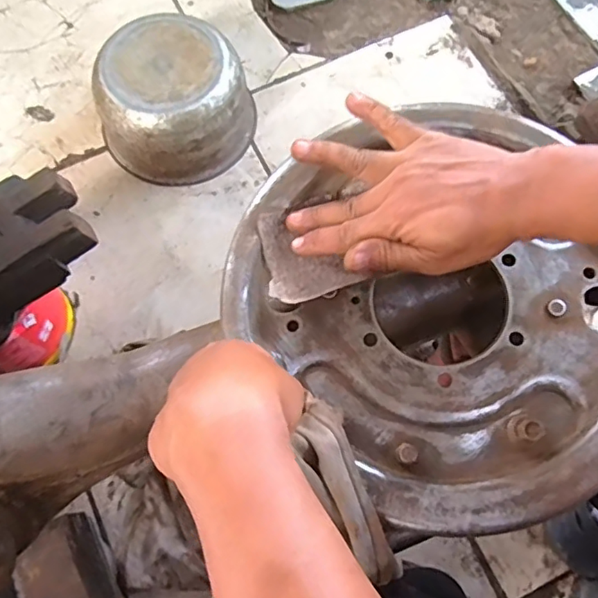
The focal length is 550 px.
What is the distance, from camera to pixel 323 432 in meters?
0.336

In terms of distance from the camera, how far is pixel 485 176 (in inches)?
13.44

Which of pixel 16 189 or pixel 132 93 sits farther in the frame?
pixel 132 93

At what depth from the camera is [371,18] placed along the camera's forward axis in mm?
930

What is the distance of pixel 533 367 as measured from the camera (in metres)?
0.372

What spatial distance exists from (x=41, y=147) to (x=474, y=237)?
0.729 metres

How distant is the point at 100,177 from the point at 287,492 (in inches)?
28.28

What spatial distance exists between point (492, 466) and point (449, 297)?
13.1 cm

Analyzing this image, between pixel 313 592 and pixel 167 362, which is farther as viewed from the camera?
pixel 167 362

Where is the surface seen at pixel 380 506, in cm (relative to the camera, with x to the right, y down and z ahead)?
(5.1, 13.0, 34.1)

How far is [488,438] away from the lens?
1.192 ft

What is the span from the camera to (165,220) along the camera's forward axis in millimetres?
806

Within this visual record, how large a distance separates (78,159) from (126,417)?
22.91 inches

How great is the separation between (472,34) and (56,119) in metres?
0.681

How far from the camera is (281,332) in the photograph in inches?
15.34

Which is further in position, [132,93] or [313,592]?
[132,93]

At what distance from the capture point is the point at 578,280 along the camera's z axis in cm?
38.7

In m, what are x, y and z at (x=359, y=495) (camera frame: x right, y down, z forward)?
(0.037, 0.120, 0.334)

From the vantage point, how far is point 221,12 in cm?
92.6

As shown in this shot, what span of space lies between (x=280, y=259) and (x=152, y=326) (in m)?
0.403

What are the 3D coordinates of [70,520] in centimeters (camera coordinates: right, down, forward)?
(-22.7, 22.0, 53.8)

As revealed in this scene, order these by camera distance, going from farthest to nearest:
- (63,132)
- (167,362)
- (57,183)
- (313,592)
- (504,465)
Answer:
(63,132), (57,183), (167,362), (504,465), (313,592)

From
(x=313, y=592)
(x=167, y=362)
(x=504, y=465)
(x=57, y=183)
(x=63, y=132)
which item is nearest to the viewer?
(x=313, y=592)
